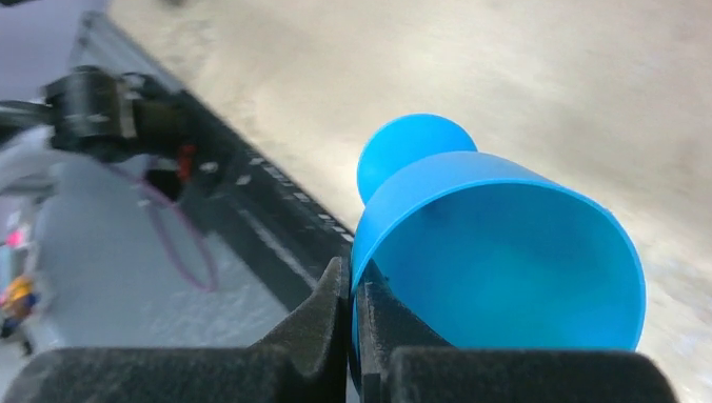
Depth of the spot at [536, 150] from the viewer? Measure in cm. 34.1cm
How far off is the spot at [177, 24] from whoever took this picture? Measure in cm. 58.3cm
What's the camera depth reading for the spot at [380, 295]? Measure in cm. 10.7cm
